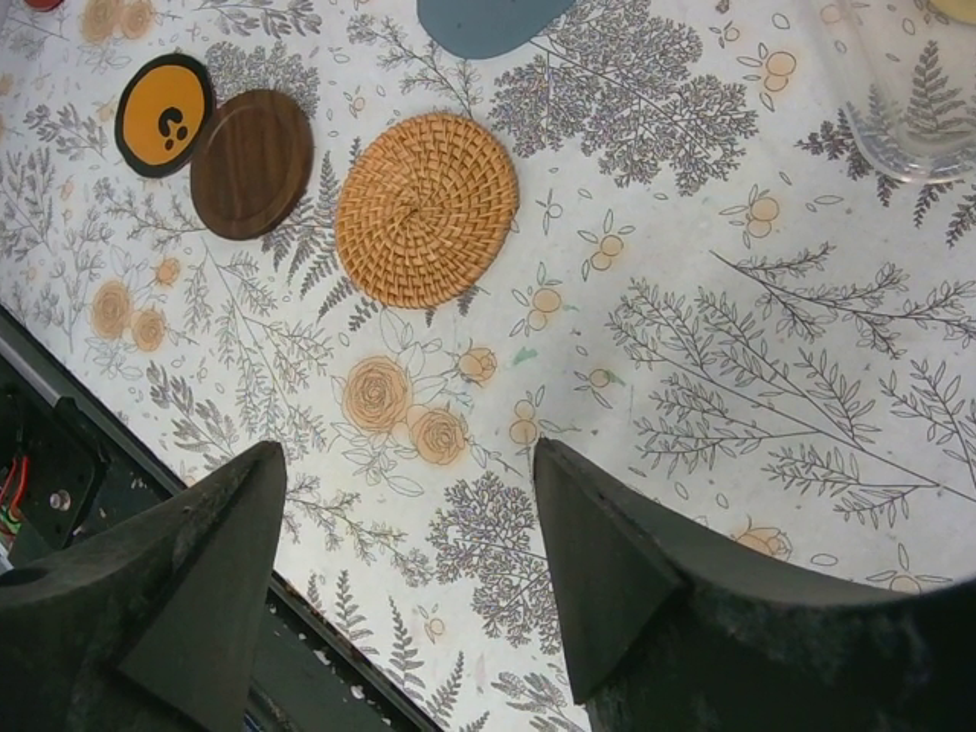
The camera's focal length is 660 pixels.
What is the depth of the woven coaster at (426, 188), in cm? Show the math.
Physical size ≈ 9.9 cm
Edge pixels: (368, 295), (481, 126)
Size in the image = √((481 − 368)² + (295 − 126)²) = 203 px
Distance = focal length × physical size ÷ size in the image = 660 × 9.9 ÷ 203 = 32.2 cm
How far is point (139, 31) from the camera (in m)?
0.450
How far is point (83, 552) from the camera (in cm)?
8.6
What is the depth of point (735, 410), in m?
0.262
